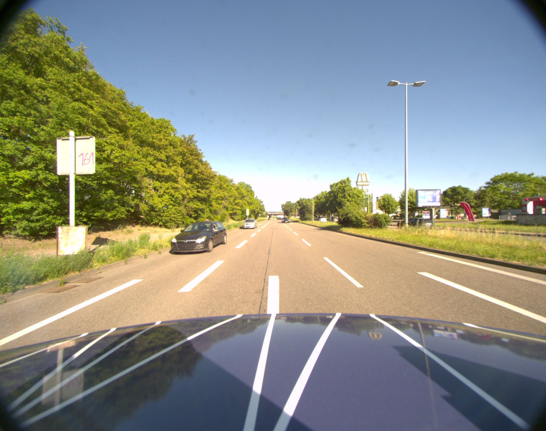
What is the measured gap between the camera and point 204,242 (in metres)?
8.62

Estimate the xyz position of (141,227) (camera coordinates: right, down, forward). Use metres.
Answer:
(-11.37, 0.86, 16.45)

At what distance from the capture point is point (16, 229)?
7.42 meters

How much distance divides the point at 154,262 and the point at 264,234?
440 inches

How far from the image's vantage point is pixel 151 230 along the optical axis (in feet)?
53.1

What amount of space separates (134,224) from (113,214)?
15.4 ft

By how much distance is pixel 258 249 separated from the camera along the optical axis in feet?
33.3

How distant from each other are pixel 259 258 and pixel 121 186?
40.7ft

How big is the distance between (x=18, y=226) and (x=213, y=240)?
24.9 ft

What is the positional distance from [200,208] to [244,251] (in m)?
16.8

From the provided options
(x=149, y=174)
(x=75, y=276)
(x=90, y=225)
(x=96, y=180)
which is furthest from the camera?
(x=149, y=174)

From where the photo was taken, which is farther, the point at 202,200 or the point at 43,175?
the point at 202,200

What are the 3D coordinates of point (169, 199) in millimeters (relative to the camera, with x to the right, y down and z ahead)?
(-9773, -1718, 17850)

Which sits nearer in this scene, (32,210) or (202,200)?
(32,210)

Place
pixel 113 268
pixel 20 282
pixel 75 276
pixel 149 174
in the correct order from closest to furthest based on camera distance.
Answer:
1. pixel 20 282
2. pixel 75 276
3. pixel 113 268
4. pixel 149 174

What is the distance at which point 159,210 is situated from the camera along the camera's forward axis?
16862 millimetres

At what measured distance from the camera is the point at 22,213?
8316mm

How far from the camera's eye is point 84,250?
19.8 feet

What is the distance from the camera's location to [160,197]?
17383mm

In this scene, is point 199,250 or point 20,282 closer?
point 20,282

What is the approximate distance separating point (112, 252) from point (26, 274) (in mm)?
2353

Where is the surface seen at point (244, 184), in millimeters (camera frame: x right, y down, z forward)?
(-10633, -12101, 69737)

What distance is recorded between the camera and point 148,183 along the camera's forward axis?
55.8 feet
